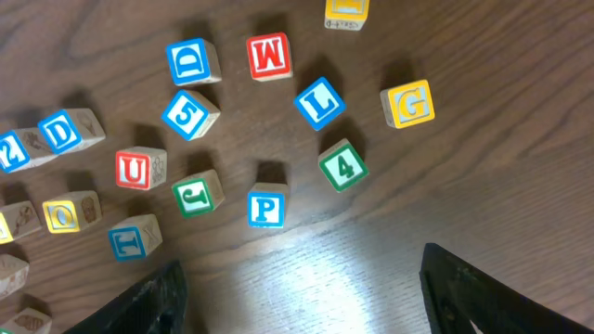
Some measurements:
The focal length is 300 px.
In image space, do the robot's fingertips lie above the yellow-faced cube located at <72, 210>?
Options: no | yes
no

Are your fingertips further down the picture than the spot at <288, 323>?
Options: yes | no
no

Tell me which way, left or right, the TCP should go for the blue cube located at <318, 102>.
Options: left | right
right

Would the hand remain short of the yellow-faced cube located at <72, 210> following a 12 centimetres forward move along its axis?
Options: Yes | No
Yes

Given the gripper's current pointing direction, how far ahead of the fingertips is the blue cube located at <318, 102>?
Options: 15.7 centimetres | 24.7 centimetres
15.7 centimetres

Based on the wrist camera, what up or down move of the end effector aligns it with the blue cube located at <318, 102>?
2.0 centimetres up

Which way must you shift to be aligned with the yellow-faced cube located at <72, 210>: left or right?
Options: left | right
left

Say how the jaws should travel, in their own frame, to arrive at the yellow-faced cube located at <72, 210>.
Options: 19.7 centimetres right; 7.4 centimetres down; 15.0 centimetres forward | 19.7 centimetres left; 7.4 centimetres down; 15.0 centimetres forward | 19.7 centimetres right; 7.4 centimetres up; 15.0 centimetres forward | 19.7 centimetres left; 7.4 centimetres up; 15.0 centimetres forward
19.7 centimetres left; 7.4 centimetres down; 15.0 centimetres forward

